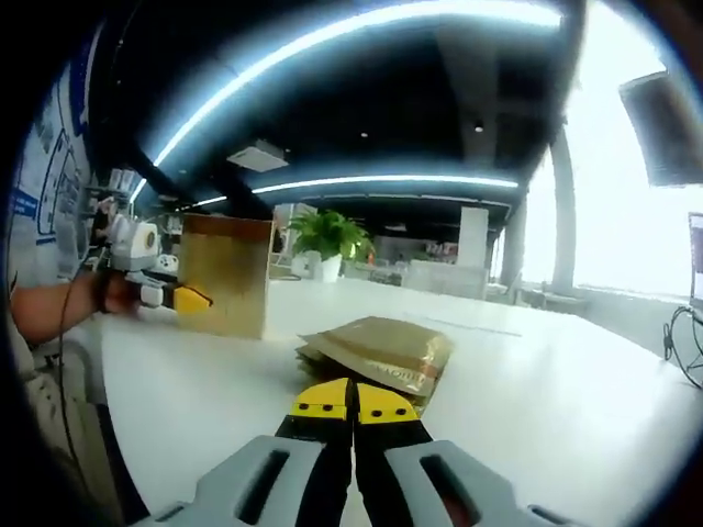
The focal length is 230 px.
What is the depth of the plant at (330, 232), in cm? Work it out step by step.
Actual span: about 19.0 cm
Edge pixels: (329, 211), (332, 256)
Span in pixels = sqrt((332 - 329)^2 + (256 - 211)^2) = 45 px
Depth = focal length * actual span / span in pixels = 230 * 19.0 / 45 = 97.1 cm
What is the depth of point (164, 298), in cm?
20.9
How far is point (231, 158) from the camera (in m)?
3.46
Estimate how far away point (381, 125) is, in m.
2.82
